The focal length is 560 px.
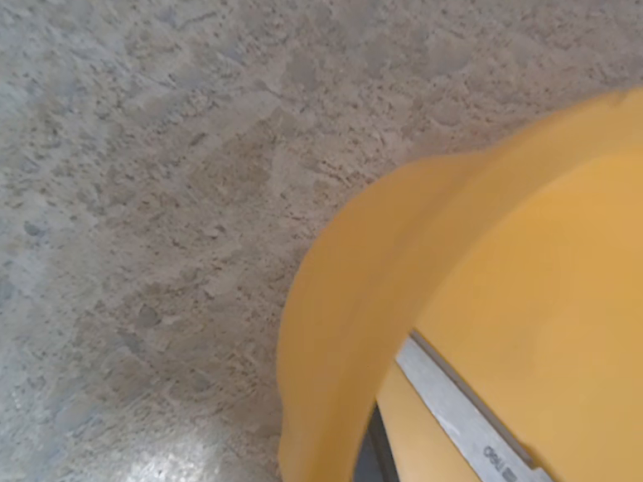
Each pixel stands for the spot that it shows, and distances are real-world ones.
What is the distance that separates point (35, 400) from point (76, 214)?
3.6cm

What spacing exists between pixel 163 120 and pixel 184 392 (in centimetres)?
5.4

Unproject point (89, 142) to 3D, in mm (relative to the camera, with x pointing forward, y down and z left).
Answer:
(107, -18, 45)

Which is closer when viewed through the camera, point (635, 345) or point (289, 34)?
point (289, 34)

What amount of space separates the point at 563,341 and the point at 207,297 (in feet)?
0.291

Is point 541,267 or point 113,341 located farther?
point 541,267

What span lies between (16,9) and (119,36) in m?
0.018

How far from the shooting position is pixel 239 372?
0.122 metres

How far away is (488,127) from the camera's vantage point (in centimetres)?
12.8

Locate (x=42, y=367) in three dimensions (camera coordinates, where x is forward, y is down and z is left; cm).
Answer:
(11.1, 2.3, 5.5)

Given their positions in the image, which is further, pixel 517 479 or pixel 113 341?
pixel 517 479

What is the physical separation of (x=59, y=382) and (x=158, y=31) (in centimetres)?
6.8

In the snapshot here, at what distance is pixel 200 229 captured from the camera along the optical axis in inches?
4.52

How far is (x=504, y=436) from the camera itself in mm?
137

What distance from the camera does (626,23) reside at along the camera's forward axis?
133 mm

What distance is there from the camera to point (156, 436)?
0.393 ft

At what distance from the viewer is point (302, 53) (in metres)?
0.114

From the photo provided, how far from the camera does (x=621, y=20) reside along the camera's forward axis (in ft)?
0.435

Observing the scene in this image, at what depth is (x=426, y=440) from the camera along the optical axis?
5.21 inches

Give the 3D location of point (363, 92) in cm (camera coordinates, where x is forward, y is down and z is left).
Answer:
(11.9, -3.0, -0.9)

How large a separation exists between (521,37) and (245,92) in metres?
0.064
